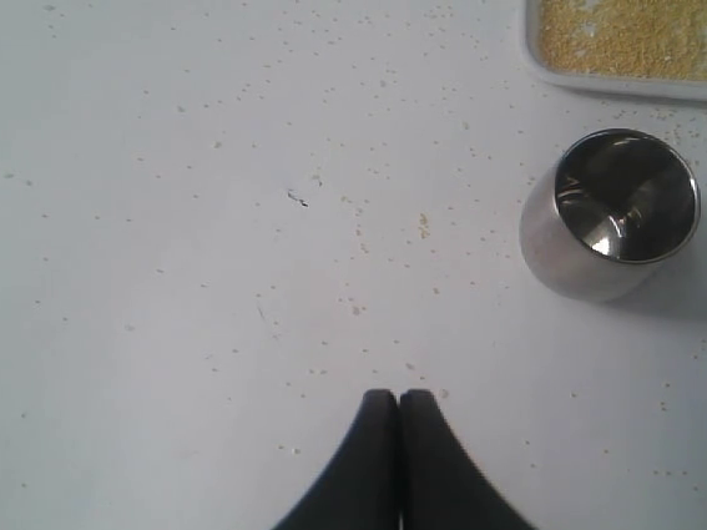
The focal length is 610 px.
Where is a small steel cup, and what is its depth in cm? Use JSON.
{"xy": [612, 211], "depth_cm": 33.6}
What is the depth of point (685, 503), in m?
0.304
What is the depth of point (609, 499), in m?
0.304
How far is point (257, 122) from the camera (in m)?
0.364
